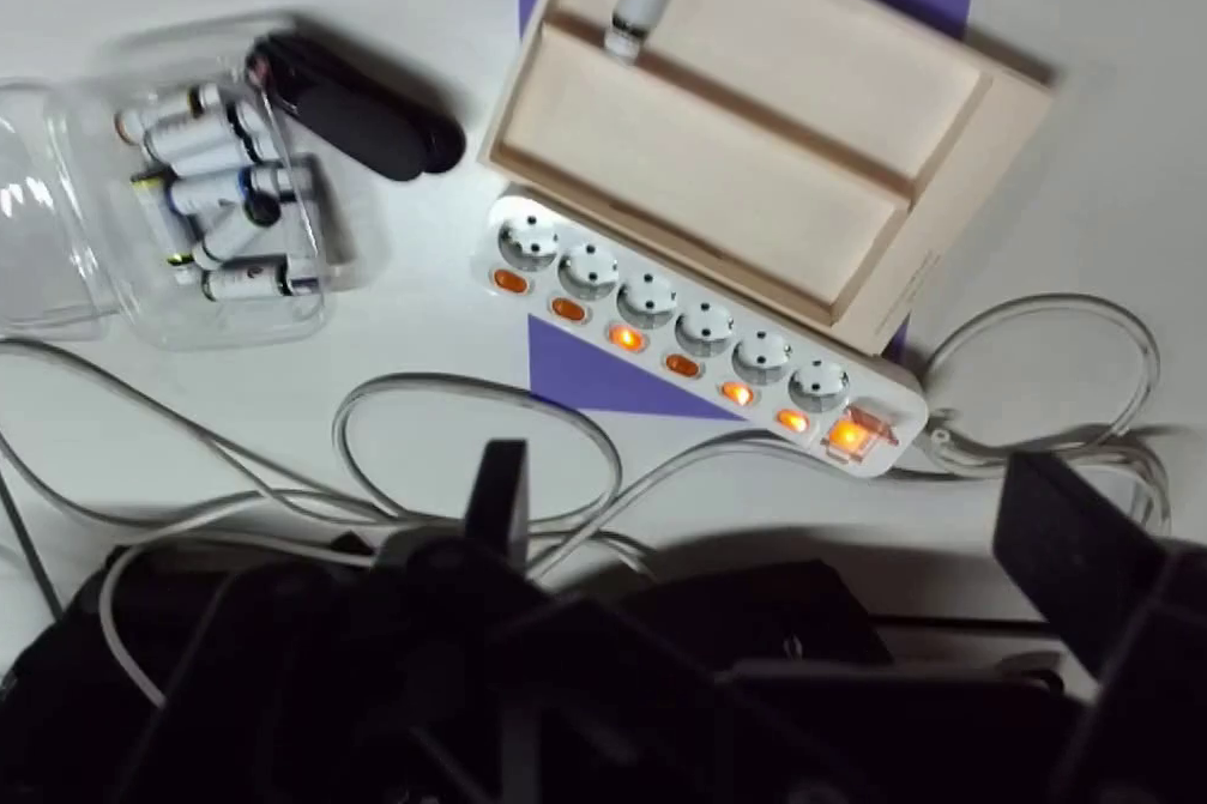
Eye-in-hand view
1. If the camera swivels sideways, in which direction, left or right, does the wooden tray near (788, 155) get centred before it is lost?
right
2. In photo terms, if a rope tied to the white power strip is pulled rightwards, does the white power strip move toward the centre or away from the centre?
away from the centre
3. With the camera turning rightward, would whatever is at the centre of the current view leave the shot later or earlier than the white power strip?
earlier
